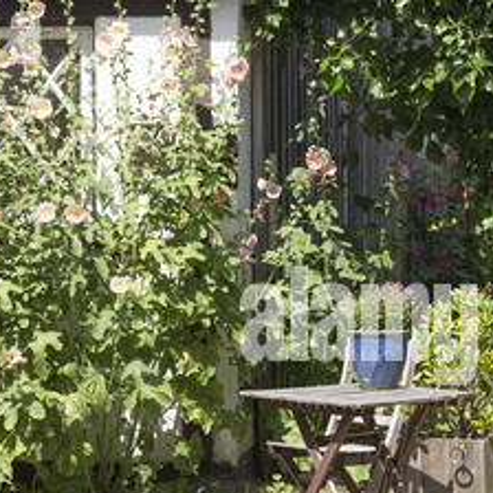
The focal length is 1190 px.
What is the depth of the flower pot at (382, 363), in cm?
530.1
